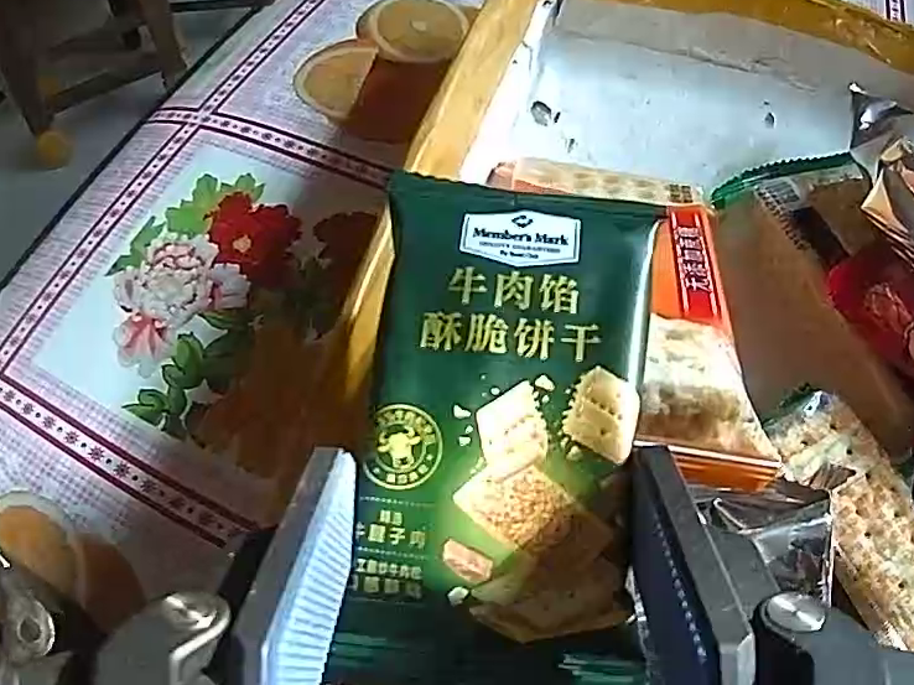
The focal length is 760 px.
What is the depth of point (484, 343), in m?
0.126
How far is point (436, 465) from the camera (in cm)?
11.8
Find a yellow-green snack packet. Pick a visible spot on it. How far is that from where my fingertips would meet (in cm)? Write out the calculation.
Where the fingertips would meet: pixel (485, 477), depth ≈ 13.1 cm
Yellow-green snack packet: pixel (510, 341), depth ≈ 12.6 cm
Ahead = object depth - fingertip depth = 12.6 - 13.1 = -0.5 cm
Right of the fingertips ≈ 0.4 cm
Down from the fingertips ≈ -2.4 cm
Straight-line distance = √(ahead² + right² + down²) = √((-0.5)² + 0.4² + (-2.4)²) = 2.5 cm
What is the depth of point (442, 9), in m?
0.298
